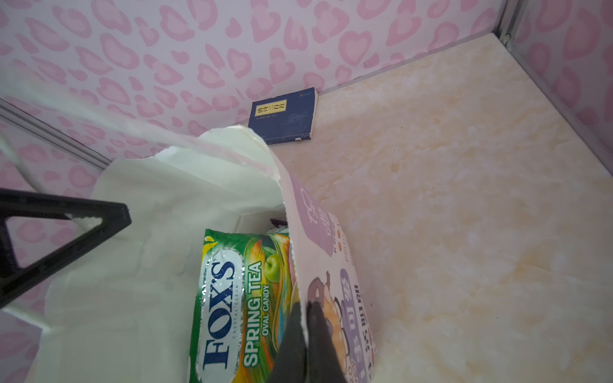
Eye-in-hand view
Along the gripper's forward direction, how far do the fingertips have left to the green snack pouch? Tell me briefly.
6.3 cm or so.
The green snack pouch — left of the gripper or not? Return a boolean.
True
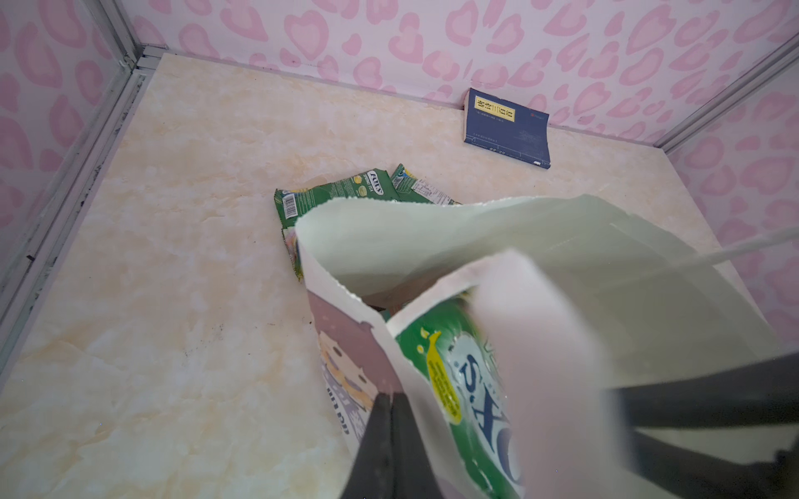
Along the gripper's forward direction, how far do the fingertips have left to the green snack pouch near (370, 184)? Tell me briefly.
33.3 cm or so.
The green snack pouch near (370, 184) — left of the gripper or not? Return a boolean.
True
